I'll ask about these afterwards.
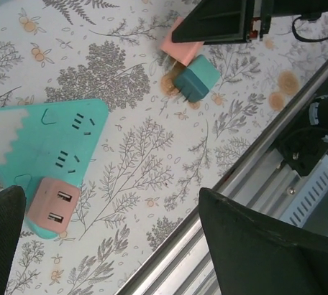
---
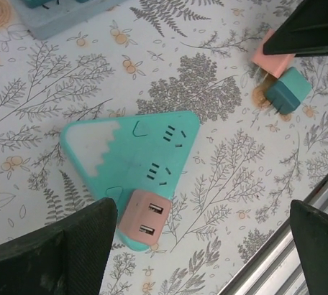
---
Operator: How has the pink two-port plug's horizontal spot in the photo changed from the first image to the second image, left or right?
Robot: right
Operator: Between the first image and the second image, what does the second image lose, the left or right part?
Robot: right
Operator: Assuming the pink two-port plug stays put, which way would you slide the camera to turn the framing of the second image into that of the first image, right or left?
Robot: right
